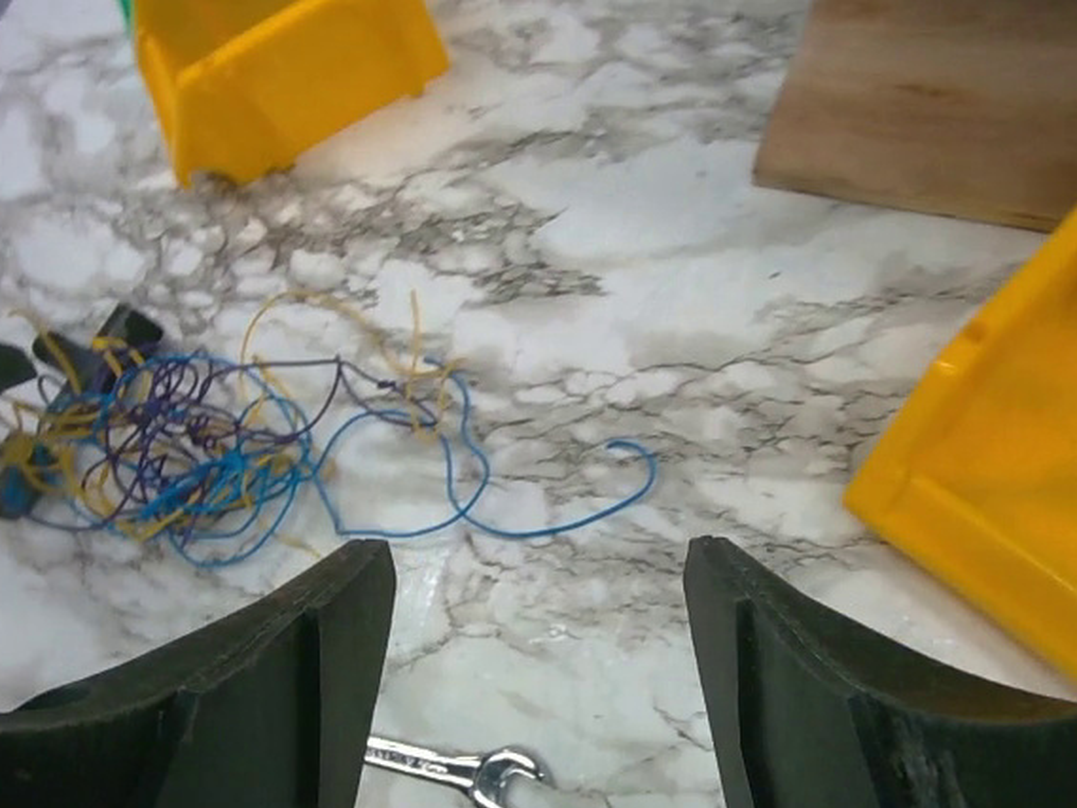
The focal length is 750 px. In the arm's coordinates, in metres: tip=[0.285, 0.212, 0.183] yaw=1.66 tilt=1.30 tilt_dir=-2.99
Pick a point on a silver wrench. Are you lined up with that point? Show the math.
Silver wrench: at (476, 774)
Where the gripper would land, going straight down: (646, 672)
Offset right in the picture ~ -0.070 m
Offset up in the picture ~ -0.037 m
Picture right, in the arm's axes = (cos(yaw), sin(yaw)) = (cos(1.66), sin(1.66)) = (-0.089, 0.996)
Picture up, in the arm's axes = (-sin(yaw), cos(yaw)) = (-0.996, -0.089)
Move = offset right * picture right + offset up * picture up = -0.070 * (-0.089, 0.996) + (-0.037) * (-0.996, -0.089) = (0.043, -0.066) m
Goal = tip + move = (0.285, 0.212) + (0.043, -0.066) = (0.328, 0.146) m
Length of the move = sqrt(0.043**2 + (-0.066)**2) = 0.079 m
Lined up (within 0.02 m)? 0.079 >= 0.02, so no
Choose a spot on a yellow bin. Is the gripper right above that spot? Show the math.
Yellow bin: at (252, 80)
Where the gripper would land, going straight down: (646, 672)
Offset right in the picture ~ -0.179 m
Offset up in the picture ~ 0.298 m
Picture right, in the arm's axes = (cos(yaw), sin(yaw)) = (cos(1.66), sin(1.66)) = (-0.089, 0.996)
Picture up, in the arm's axes = (-sin(yaw), cos(yaw)) = (-0.996, -0.089)
Move = offset right * picture right + offset up * picture up = -0.179 * (-0.089, 0.996) + 0.298 * (-0.996, -0.089) = (-0.281, -0.205) m
Goal = tip + move = (0.285, 0.212) + (-0.281, -0.205) = (0.004, 0.007) m
Length of the move = sqrt((-0.281)**2 + (-0.205)**2) = 0.348 m
Lined up (within 0.02 m)? 0.348 >= 0.02, so no
